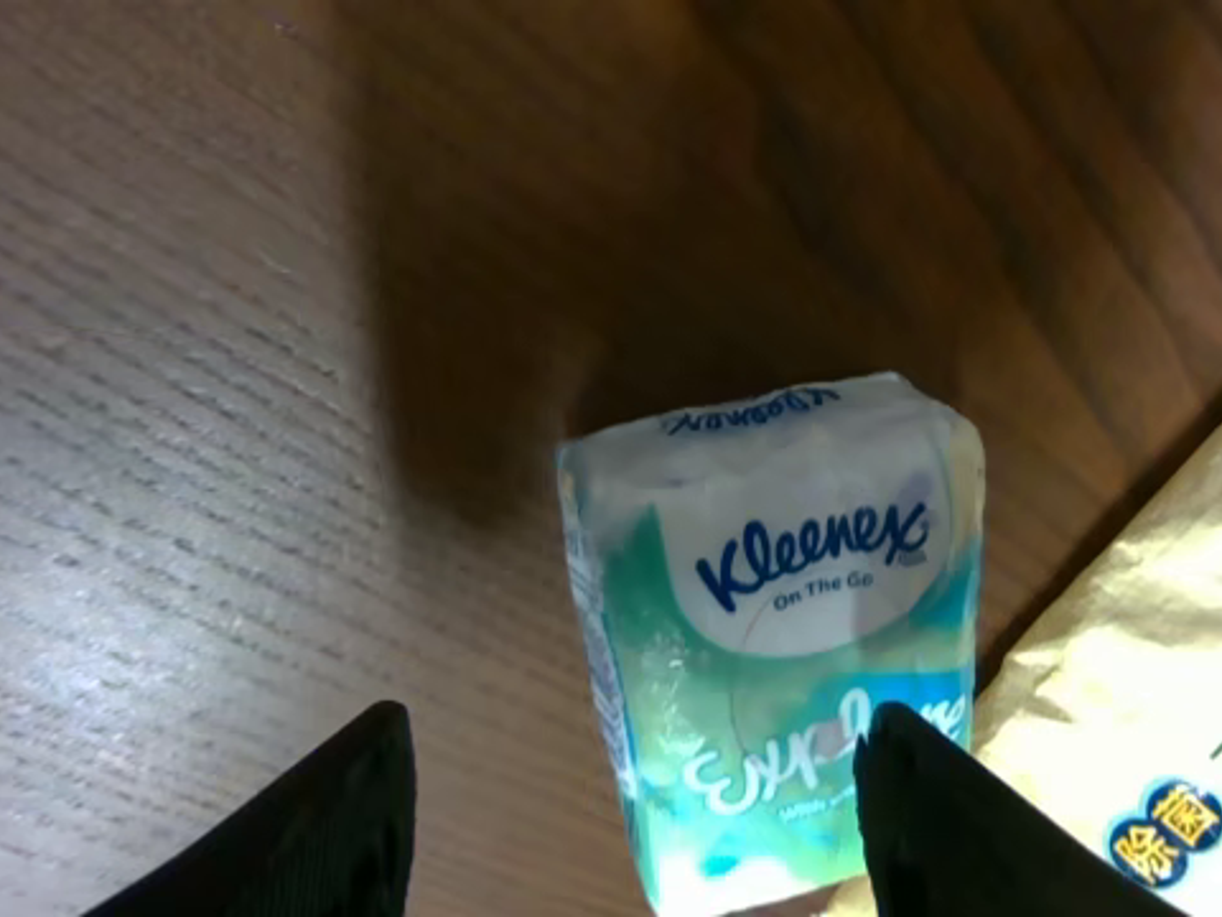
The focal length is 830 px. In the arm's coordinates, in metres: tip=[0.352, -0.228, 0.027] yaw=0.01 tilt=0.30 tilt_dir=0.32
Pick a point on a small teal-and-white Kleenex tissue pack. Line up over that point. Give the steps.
Small teal-and-white Kleenex tissue pack: pixel (790, 635)
Where the gripper would land: (606, 712)
Error right in the image ≈ 0.022 m
Error up in the image ≈ 0.011 m
Image right, in the arm's axes = (cos(yaw), sin(yaw)) = (cos(0.01), sin(0.01)) = (1.000, 0.010)
Image up, in the arm's axes = (-sin(yaw), cos(yaw)) = (-0.010, 1.000)
Move = error right · image right + error up · image up = 0.022 · (1.000, 0.010) + 0.011 · (-0.010, 1.000) = (0.022, 0.011) m
New position = tip + move = (0.352, -0.228) + (0.022, 0.011) = (0.374, -0.217) m
Distance to move = √(0.022² + 0.011²) = 0.025 m
Lined up before moving (within 0.02 m)? 0.025 ≥ 0.02, so no
